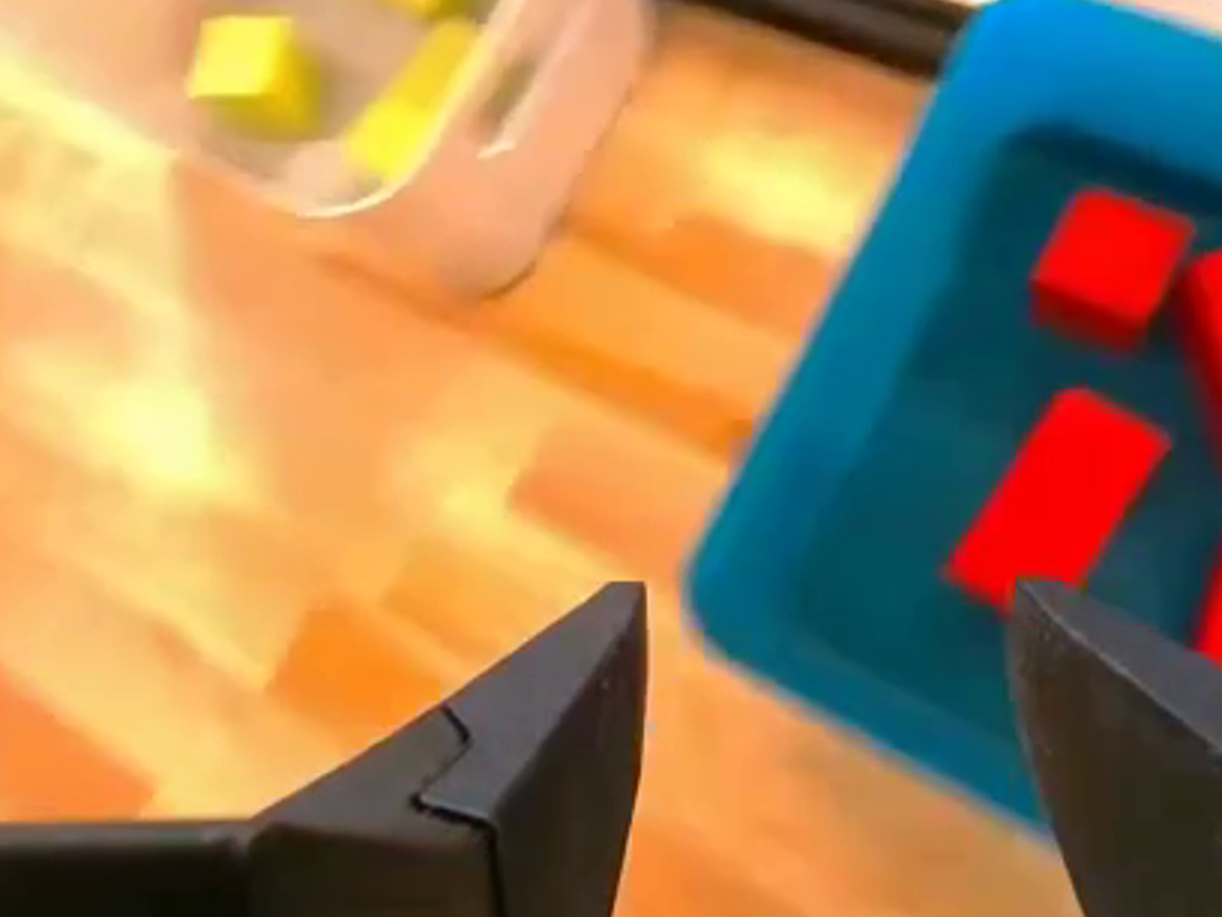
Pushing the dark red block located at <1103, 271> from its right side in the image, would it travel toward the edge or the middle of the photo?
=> The middle
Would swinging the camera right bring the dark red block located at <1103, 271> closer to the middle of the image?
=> Yes
